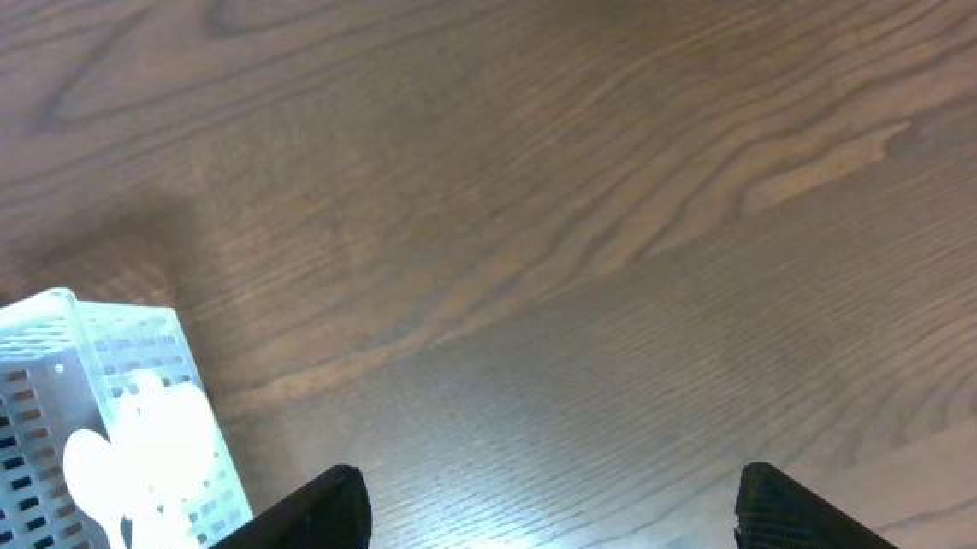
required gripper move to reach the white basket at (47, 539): 314 mm left, 208 mm down and 181 mm forward
